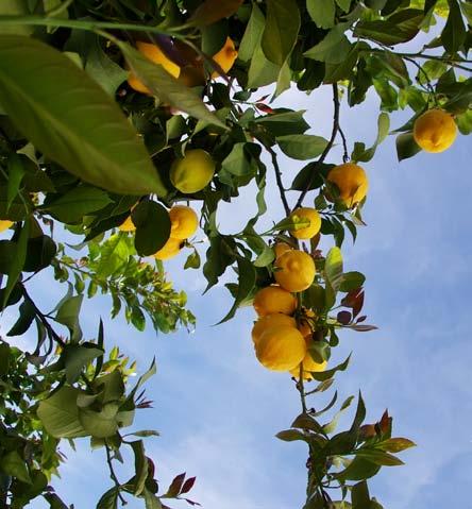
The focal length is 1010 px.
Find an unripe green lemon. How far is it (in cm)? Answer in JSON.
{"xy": [192, 171], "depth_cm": 137.0}
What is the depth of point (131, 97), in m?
1.387
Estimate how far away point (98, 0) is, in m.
1.278
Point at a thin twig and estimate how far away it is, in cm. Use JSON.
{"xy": [327, 146], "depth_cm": 155.4}
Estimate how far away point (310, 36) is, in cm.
145.8
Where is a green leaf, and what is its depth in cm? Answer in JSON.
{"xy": [167, 87], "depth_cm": 85.5}
